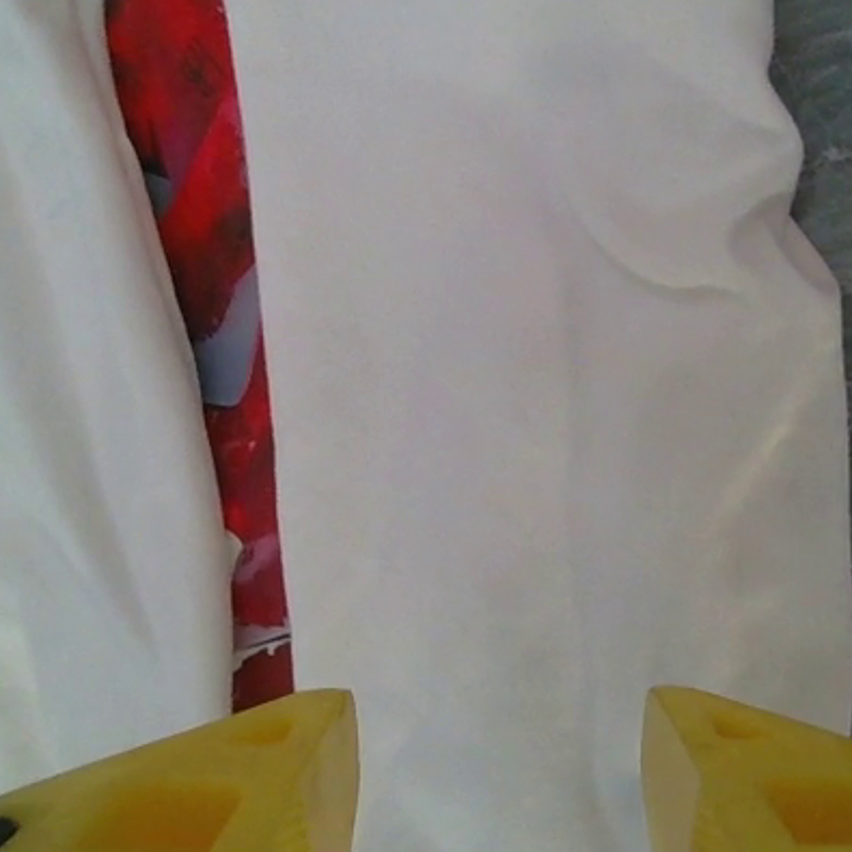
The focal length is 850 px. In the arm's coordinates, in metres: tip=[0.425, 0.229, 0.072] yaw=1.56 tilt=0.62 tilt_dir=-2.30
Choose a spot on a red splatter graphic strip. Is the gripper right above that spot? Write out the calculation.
Red splatter graphic strip: at (188, 182)
Where the gripper would land: (641, 611)
Gap right in the image: about -0.094 m
Gap up in the image: about 0.077 m
Image right, in the arm's axes = (cos(yaw), sin(yaw)) = (cos(1.56), sin(1.56)) = (0.011, 1.000)
Image up, in the arm's axes = (-sin(yaw), cos(yaw)) = (-1.000, 0.011)
Move = gap right * image right + gap up * image up = -0.094 * (0.011, 1.000) + 0.077 * (-1.000, 0.011) = (-0.078, -0.093) m
Goal = tip + move = (0.425, 0.229) + (-0.078, -0.093) = (0.347, 0.136) m
Distance to move = sqrt((-0.078)^2 + (-0.093)^2) = 0.121 m
Lined up (within 0.02 m)? 0.121 >= 0.02, so no
